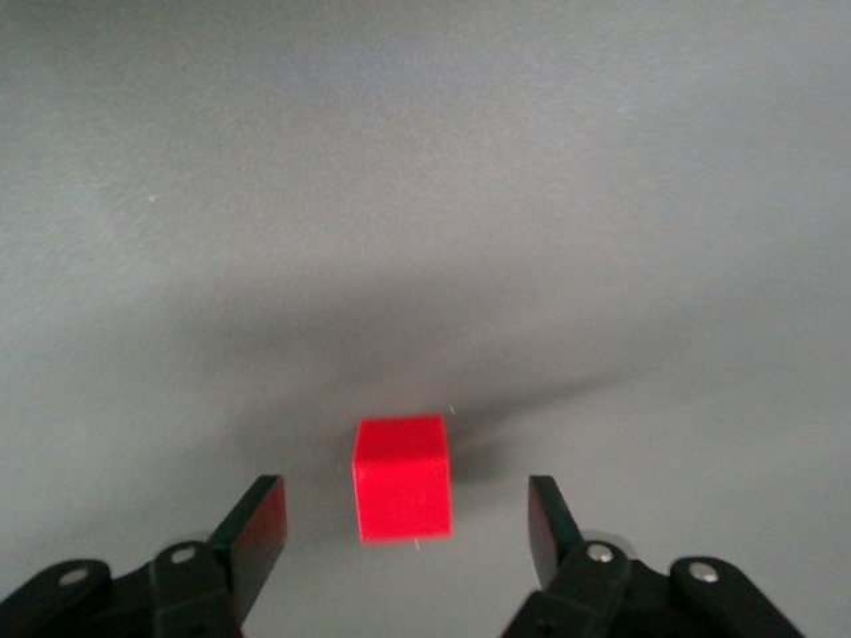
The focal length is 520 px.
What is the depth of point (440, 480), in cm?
17.5
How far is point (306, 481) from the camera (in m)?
0.211
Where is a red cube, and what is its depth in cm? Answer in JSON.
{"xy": [403, 479], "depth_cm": 17.5}
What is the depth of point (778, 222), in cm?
19.2
